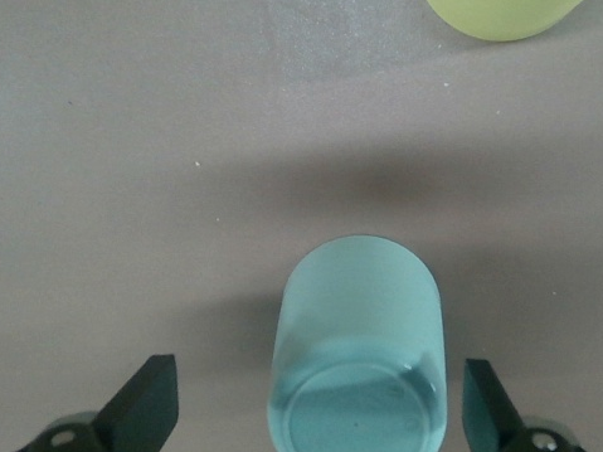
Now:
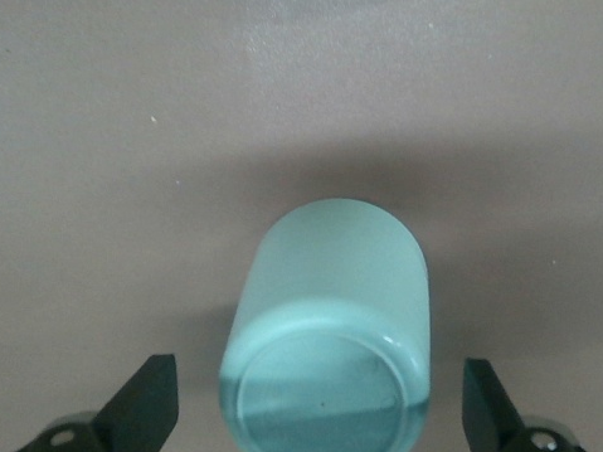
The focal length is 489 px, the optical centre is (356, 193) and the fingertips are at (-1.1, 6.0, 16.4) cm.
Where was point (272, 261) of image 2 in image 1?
[306, 295]
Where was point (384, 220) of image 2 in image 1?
[401, 256]
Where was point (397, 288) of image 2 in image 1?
[414, 321]
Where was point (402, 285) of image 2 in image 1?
[418, 317]
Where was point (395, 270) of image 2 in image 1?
[412, 303]
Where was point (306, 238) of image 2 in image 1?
[334, 275]
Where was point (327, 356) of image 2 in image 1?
[359, 384]
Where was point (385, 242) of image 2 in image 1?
[403, 278]
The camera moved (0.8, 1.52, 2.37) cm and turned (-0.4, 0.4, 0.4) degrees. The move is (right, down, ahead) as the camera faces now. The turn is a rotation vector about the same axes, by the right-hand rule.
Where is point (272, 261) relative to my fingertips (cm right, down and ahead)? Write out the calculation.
In image 1: (306, 295)
Lens distortion: small
Without the rotation = (306, 295) rotated by (0.4, -0.4, -0.4) degrees = (303, 292)
Shift in x = 303 - 272 = 31 px
Pixels from centre = 303 - 356 = -53 px
Depth = (focal length * move right - pixels from centre * move ahead) / shift = (489 * 0.8 - (-53) * 2.37) / 31 = (391.2 - (-125.61)) / 31 = 516.81 / 31 = 16.7 cm
Right of the camera = (x - centre x) * depth / focal length = (272 - 356) * 16.7 / 489 = -2.9 cm
Down from the camera = (y - centre y) * depth / focal length = (261 - 193) * 16.7 / 489 = 2.3 cm
Offset = (right, down, depth) - fingertips = (-2.9, 2.3, 16.7) - (-1.1, 6.0, 16.4) = (-1.8, -3.7, 0.3) cm
Between the fingers? no
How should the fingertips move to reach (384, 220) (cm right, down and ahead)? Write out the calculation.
In image 1: (401, 256)
Lens distortion: small
Without the rotation = (401, 256) rotated by (0.4, -0.4, -0.4) degrees = (398, 252)
Shift in y = 252 - 220 = 32 px
Pixels from centre = 252 - 193 = 59 px
Depth = (focal length * move down - pixels from centre * move ahead) / shift = (489 * 1.52 - 59 * 2.37) / 32 = (743.28 - 139.83) / 32 = 603.45 / 32 = 18.9 cm
Right of the camera = (x - centre x) * depth / focal length = (384 - 356) * 18.9 / 489 = 1.1 cm
Down from the camera = (y - centre y) * depth / focal length = (220 - 193) * 18.9 / 489 = 1.0 cm
Offset = (right, down, depth) - fingertips = (1.1, 1.0, 18.9) - (-1.1, 6.0, 16.4) = (2.2, -5.0, 2.5) cm
Between the fingers? no
